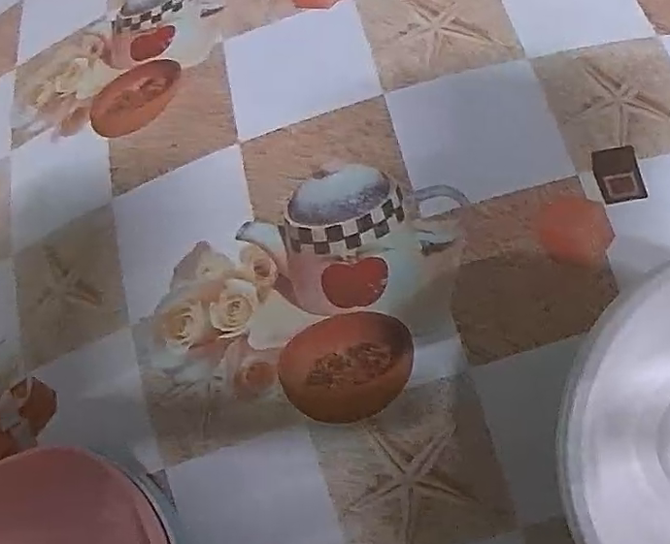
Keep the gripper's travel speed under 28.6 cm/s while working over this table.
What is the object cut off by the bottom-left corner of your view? A round pink dish or lid
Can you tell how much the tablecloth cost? No, I can't tell its price
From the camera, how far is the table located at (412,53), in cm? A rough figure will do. 24 centimeters
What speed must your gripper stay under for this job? 28.6 cm/s
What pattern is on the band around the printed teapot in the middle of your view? Checkered
